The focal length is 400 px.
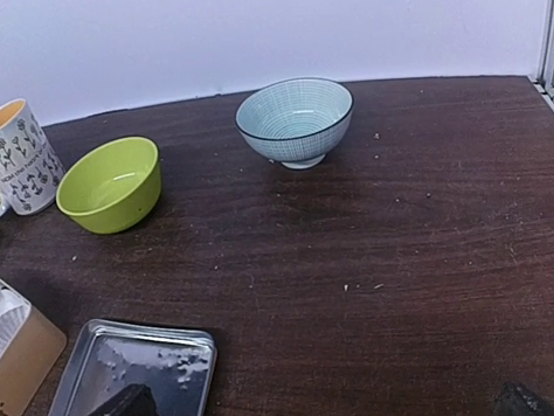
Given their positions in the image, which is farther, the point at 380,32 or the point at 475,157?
the point at 380,32

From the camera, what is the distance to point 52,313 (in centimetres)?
31.6

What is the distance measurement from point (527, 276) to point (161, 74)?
0.539m

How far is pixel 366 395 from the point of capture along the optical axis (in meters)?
0.219

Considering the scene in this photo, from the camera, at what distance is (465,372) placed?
21.2cm

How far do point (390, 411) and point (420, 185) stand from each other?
0.663ft

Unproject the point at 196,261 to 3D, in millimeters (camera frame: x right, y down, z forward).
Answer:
(-68, 45, 328)

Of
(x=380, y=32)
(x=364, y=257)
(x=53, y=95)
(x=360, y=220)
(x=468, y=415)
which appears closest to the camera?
(x=468, y=415)

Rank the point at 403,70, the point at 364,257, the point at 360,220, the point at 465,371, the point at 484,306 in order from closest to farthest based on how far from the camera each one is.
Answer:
the point at 465,371 → the point at 484,306 → the point at 364,257 → the point at 360,220 → the point at 403,70

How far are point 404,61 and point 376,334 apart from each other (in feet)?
1.286

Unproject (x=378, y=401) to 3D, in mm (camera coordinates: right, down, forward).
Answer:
(59, 117, 215)

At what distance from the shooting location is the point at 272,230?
335 millimetres

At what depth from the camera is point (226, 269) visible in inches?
12.41

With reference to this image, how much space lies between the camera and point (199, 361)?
10.14 inches

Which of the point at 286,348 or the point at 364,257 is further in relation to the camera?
the point at 364,257

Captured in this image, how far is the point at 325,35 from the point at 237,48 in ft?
0.401

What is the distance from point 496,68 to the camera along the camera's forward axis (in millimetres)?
474

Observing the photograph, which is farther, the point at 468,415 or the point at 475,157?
the point at 475,157

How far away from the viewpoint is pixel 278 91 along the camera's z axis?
0.402 m

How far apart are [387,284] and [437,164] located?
144 mm

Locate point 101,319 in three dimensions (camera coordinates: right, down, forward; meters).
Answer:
(-0.149, 0.093, 0.303)

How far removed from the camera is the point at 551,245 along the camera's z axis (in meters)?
0.259

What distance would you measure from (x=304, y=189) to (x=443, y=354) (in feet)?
0.637
